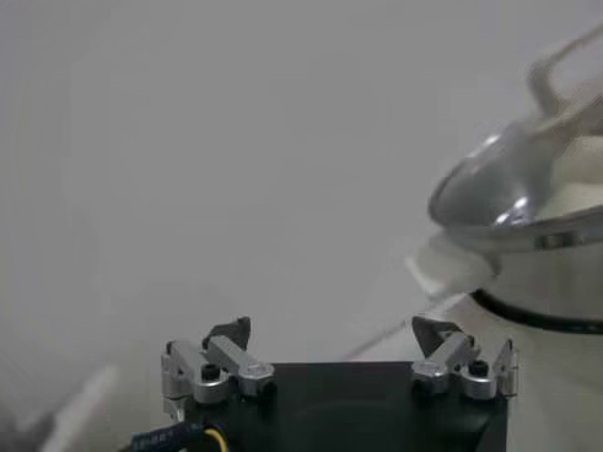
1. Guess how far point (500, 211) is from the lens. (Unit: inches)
Approximately 15.2 inches
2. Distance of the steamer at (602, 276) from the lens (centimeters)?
Approximately 19.5 centimeters
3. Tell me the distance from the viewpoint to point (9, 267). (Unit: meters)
Approximately 0.635 meters
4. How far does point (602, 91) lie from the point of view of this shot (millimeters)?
Approximately 365 millimeters
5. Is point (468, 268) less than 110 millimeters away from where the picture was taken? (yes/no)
No
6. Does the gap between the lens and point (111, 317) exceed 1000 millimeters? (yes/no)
No
